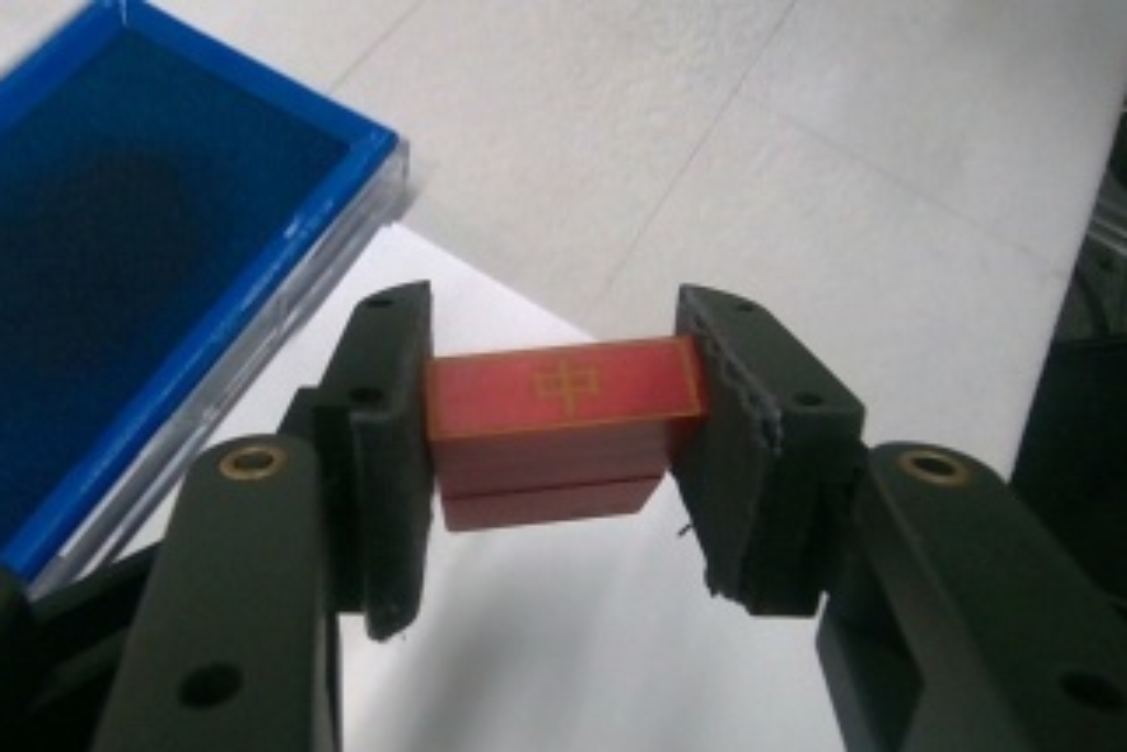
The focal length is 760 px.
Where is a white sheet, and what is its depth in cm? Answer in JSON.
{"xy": [582, 683], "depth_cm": 14.9}
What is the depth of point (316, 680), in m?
0.055
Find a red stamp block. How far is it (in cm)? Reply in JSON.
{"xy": [565, 424], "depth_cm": 9.7}
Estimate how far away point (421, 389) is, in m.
0.096
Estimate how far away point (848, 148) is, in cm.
21.9
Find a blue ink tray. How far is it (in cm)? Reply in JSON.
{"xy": [22, 316], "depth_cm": 15.2}
